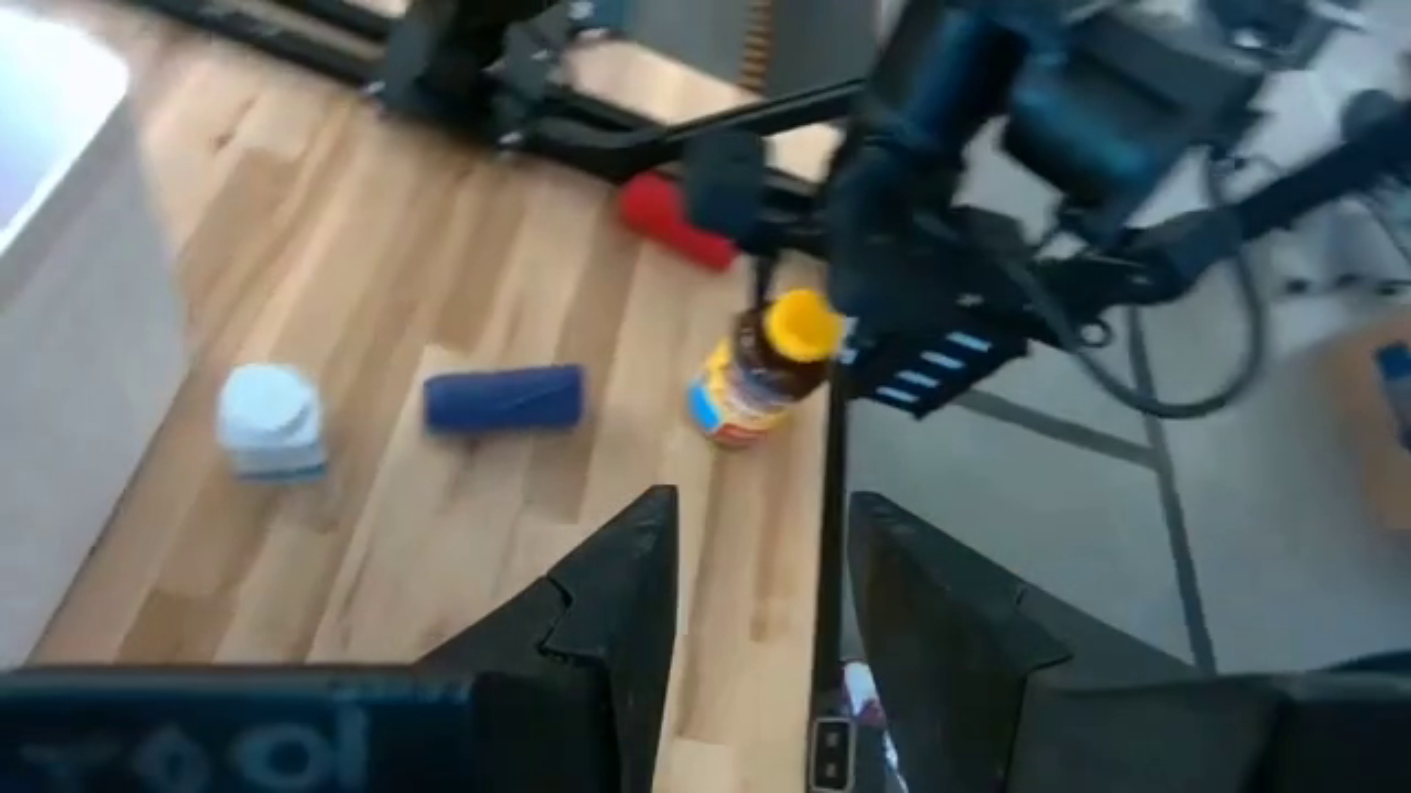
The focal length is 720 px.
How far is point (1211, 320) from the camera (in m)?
2.45
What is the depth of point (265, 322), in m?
0.47
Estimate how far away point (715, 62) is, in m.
2.01
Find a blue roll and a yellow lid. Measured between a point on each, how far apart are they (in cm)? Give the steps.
Blue roll: pixel (525, 397), depth ≈ 47.6 cm
Yellow lid: pixel (801, 320), depth ≈ 46.1 cm
Gap across the image ≈ 18.8 cm
Depth gap = 47.6 - 46.1 = 1.5 cm
Distance = √(gap across the image² + depth gap²) = √(18.8² + 1.5²) = 18.9 cm
